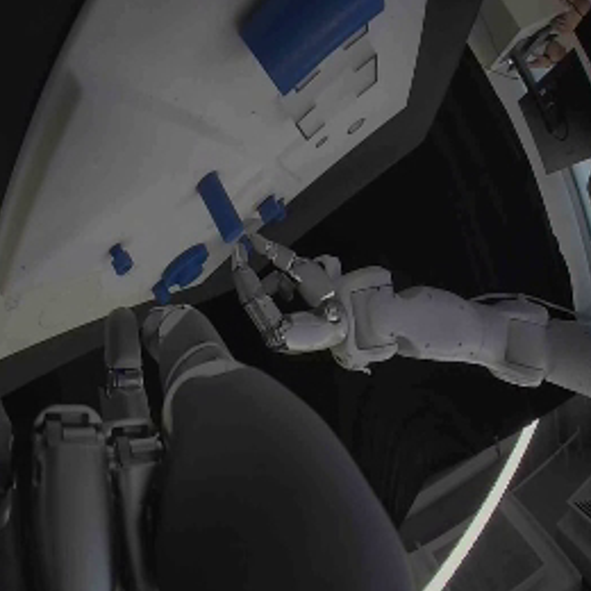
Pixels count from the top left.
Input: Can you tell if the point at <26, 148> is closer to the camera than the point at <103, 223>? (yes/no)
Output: Yes
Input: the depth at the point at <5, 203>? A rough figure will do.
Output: 9 centimetres
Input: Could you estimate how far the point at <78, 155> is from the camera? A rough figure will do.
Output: 10 centimetres
